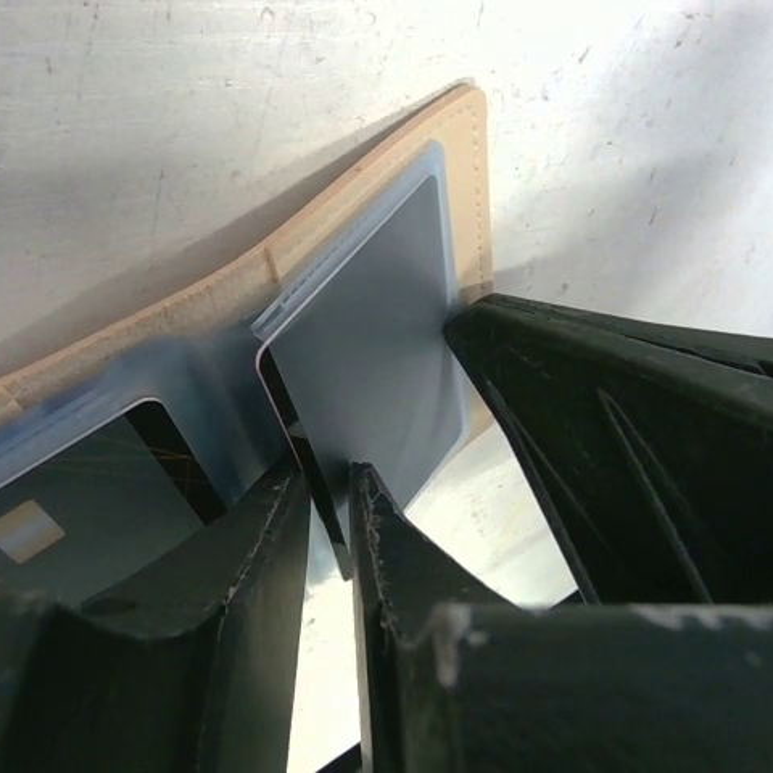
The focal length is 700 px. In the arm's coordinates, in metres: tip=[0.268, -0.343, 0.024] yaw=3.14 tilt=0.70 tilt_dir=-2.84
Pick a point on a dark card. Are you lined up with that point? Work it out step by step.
Dark card: at (18, 532)
Going straight down, the gripper lands at: (315, 464)
Error right in the image ≈ -0.058 m
Error up in the image ≈ 0.015 m (as if seen from straight overhead; perspective puts the point's pixel below the landing spot)
Image right, in the arm's axes = (cos(yaw), sin(yaw)) = (cos(3.14), sin(3.14)) = (-1.000, 0.002)
Image up, in the arm's axes = (-sin(yaw), cos(yaw)) = (-0.002, -1.000)
Move = error right × image right + error up × image up = -0.058 × (-1.000, 0.002) + 0.015 × (-0.002, -1.000) = (0.058, -0.015) m
Target = tip + move = (0.268, -0.343) + (0.058, -0.015) = (0.326, -0.358) m
Distance to move = √(0.058² + (-0.015)²) = 0.060 m
Lined up (within 0.02 m)? 0.060 ≥ 0.02, so no
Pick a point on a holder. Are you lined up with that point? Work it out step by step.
Holder: at (469, 210)
Going straight down, the gripper lands at: (315, 464)
Error right in the image ≈ 0.048 m
Error up in the image ≈ 0.042 m
Image right, in the arm's axes = (cos(yaw), sin(yaw)) = (cos(3.14), sin(3.14)) = (-1.000, 0.002)
Image up, in the arm's axes = (-sin(yaw), cos(yaw)) = (-0.002, -1.000)
Move = error right × image right + error up × image up = 0.048 × (-1.000, 0.002) + 0.042 × (-0.002, -1.000) = (-0.048, -0.042) m
Target = tip + move = (0.268, -0.343) + (-0.048, -0.042) = (0.220, -0.385) m
Distance to move = √((-0.048)² + (-0.042)²) = 0.064 m
Lined up (within 0.02 m)? 0.064 ≥ 0.02, so no
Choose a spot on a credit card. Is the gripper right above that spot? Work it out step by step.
Credit card: at (372, 355)
Going straight down, the gripper lands at: (315, 464)
Error right in the image ≈ 0.019 m
Error up in the image ≈ 0.017 m
Image right, in the arm's axes = (cos(yaw), sin(yaw)) = (cos(3.14), sin(3.14)) = (-1.000, 0.002)
Image up, in the arm's axes = (-sin(yaw), cos(yaw)) = (-0.002, -1.000)
Move = error right × image right + error up × image up = 0.019 × (-1.000, 0.002) + 0.017 × (-0.002, -1.000) = (-0.019, -0.017) m
Target = tip + move = (0.268, -0.343) + (-0.019, -0.017) = (0.249, -0.360) m
Distance to move = √((-0.019)² + (-0.017)²) = 0.025 m
Lined up (within 0.02 m)? 0.025 ≥ 0.02, so no
